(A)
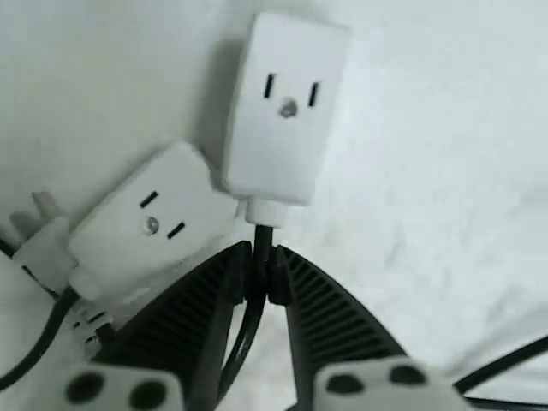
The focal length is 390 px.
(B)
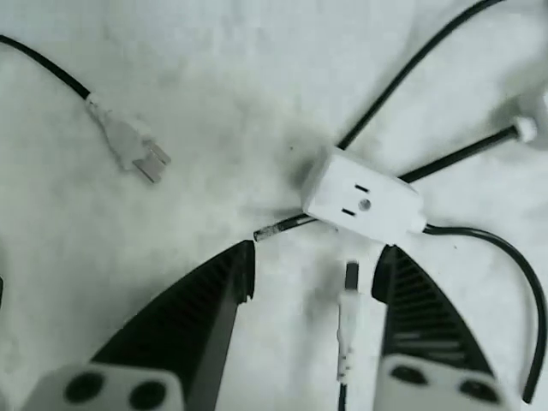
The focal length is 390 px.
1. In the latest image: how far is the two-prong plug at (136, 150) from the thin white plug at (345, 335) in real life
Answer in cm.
13.9cm
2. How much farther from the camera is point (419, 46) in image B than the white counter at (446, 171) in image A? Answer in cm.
4.5cm
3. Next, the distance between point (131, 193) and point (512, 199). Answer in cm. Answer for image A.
13.3cm
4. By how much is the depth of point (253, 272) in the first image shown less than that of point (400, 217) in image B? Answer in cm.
4.1cm
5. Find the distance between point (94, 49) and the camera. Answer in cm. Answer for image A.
13.1cm
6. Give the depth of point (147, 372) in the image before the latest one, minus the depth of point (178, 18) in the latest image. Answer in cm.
-11.2cm
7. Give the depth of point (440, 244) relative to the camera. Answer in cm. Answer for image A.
13.9cm
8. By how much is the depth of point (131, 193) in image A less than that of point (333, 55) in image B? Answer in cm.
4.3cm
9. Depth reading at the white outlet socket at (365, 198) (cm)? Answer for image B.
16.9cm
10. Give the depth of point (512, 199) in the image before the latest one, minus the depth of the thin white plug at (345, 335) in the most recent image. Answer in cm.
-5.5cm
